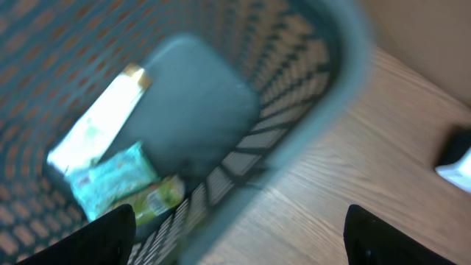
Question: gripper has to go left to reach the green packet at pixel (160, 197)?
Answer: yes

Question: how much further forward from the jaw tips to the green packet at pixel (160, 197)
Answer: approx. 20.9cm

Question: Still short of the teal packet at pixel (104, 183) after the jaws advance 10cm straight ahead?
Answer: yes

Question: what's the side-to-side gap from the fingers to the teal packet at pixel (104, 183)
Answer: left: 21.4cm

